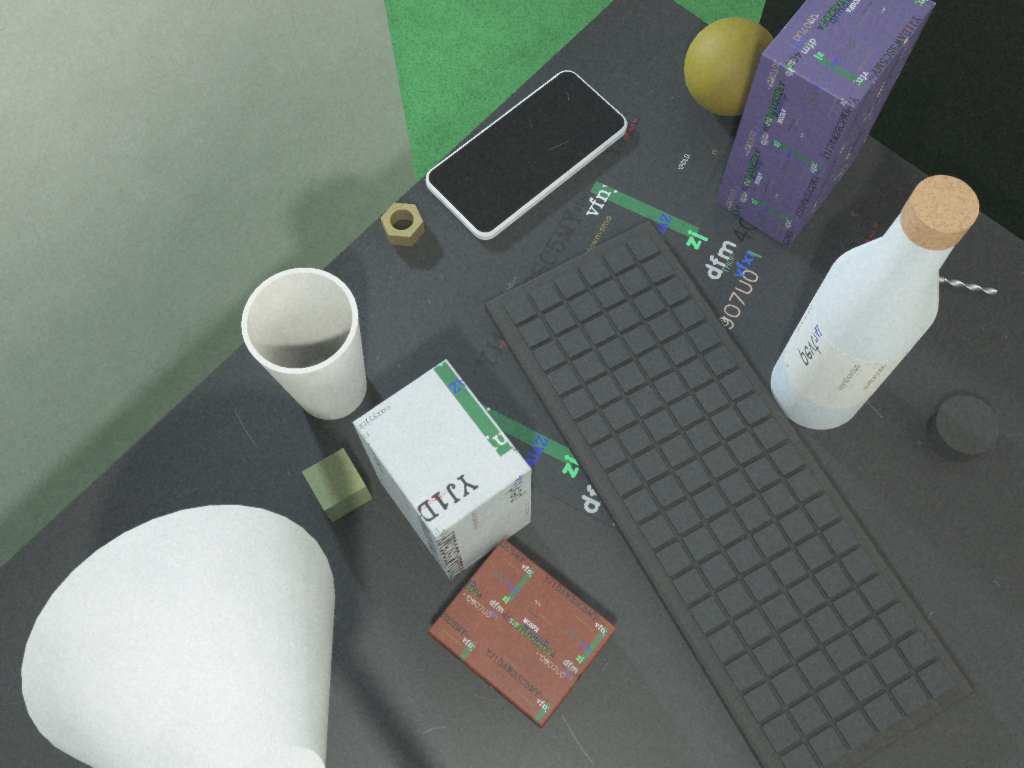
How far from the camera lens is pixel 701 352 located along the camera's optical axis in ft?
2.272

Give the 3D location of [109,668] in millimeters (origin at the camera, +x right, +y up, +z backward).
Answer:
(-145, -102, -384)

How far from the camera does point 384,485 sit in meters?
0.662

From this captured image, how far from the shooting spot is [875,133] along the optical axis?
46.01 inches

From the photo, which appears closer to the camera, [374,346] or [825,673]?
[825,673]

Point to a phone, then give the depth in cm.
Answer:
[526,154], 75.7 cm

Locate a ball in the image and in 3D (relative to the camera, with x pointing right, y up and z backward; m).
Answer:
(725,64), at (0.144, 0.216, -0.721)

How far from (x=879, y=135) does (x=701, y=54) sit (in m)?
0.516

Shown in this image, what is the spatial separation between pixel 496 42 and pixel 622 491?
3.917 ft

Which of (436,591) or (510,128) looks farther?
(510,128)

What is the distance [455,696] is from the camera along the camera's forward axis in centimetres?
63.2

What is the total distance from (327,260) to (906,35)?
1008 millimetres

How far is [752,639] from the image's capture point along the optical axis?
2.049 ft

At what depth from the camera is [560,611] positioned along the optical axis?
62.0cm

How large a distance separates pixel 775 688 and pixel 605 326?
0.246 m

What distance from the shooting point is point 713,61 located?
724mm

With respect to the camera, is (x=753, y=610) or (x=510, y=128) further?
(x=510, y=128)

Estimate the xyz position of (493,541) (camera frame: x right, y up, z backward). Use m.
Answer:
(-0.011, -0.095, -0.645)

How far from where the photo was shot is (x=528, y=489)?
59.4 cm
